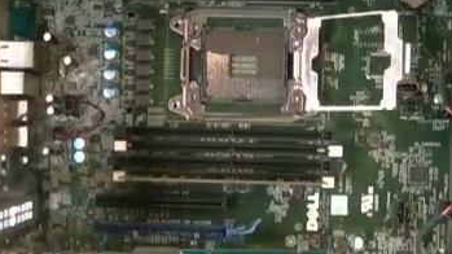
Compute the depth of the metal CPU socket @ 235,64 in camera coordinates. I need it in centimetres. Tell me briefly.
Estimated at 35 centimeters.
